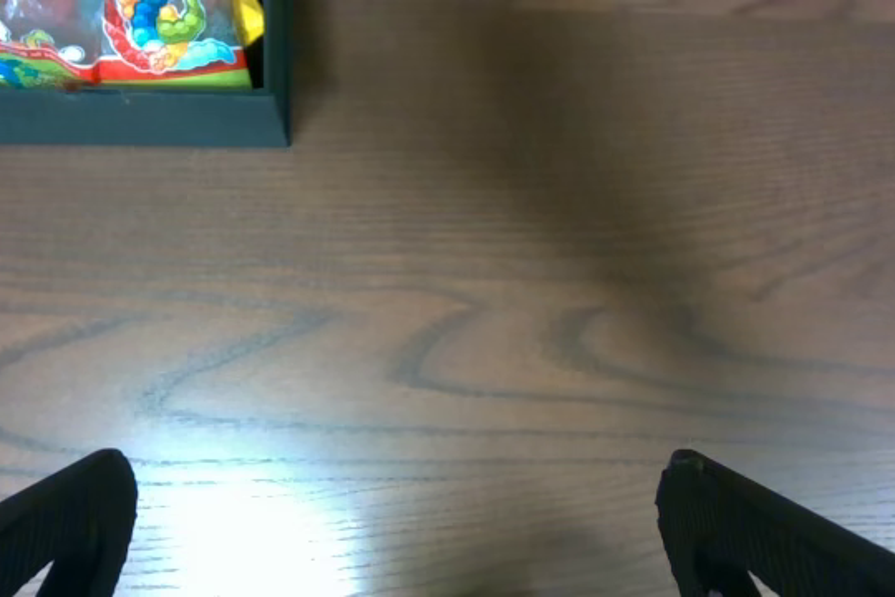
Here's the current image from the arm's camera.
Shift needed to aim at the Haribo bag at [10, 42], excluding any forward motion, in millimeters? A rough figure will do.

I'd say 158 millimetres to the left and 75 millimetres up.

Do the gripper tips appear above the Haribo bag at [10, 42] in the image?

No.

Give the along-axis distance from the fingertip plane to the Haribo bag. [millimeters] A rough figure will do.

Around 168 millimetres forward.

